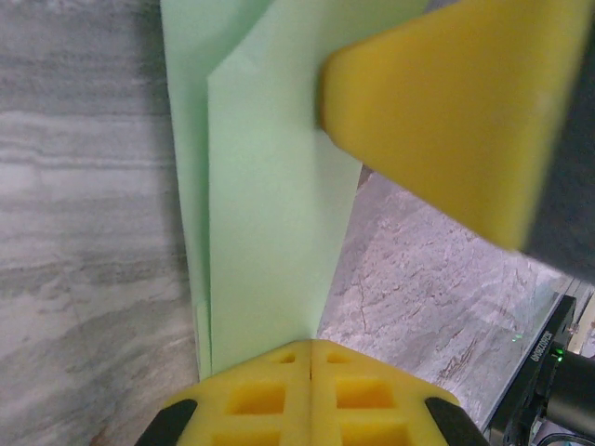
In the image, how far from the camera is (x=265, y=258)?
2.96 inches

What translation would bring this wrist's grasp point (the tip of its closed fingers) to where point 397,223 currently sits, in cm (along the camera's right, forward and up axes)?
(2.9, 2.3, 3.5)

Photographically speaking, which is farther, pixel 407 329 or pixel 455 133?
pixel 407 329

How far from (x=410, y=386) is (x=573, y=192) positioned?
0.140ft

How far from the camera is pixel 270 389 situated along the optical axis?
2.81 inches

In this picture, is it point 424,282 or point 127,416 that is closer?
point 127,416

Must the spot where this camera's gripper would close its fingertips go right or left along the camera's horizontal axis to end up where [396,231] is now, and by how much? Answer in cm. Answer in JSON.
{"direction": "right", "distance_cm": 2.9}

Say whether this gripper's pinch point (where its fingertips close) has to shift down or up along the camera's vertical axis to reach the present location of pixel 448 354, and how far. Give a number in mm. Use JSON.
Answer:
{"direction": "down", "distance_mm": 26}

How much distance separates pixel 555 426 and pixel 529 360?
0.064m

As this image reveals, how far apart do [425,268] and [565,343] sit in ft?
1.102

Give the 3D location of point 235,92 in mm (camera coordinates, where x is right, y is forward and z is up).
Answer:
(-11, 62, 22)

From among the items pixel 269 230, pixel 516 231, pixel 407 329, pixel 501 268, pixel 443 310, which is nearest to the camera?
pixel 516 231

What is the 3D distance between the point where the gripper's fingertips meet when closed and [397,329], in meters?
0.049

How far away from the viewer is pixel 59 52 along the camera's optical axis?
4.8cm

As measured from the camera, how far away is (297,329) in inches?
3.48

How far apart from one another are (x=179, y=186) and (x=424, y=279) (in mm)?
104

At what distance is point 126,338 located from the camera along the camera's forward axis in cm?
6.2

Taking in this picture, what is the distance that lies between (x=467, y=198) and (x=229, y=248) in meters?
0.042

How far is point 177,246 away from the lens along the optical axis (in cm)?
6.5

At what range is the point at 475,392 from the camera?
0.213m

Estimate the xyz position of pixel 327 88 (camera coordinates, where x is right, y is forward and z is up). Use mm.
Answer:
(5, 66, 24)

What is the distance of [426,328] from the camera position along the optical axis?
14.7cm

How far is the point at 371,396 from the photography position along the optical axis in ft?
0.236

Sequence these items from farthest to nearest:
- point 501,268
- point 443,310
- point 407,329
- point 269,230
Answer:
1. point 501,268
2. point 443,310
3. point 407,329
4. point 269,230

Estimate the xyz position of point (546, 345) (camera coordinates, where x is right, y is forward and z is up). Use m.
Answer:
(0.213, 0.314, -0.106)

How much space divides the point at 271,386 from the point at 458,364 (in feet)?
0.478

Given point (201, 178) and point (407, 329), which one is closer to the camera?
point (201, 178)
